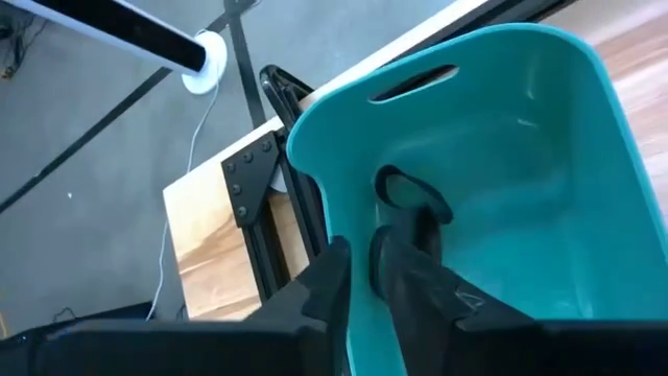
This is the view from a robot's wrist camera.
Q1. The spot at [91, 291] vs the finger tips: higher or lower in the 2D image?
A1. Lower

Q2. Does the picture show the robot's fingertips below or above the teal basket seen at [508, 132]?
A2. Below

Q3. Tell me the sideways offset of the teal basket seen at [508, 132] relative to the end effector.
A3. 3.6 in to the right

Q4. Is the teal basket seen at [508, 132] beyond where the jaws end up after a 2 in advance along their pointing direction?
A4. Yes

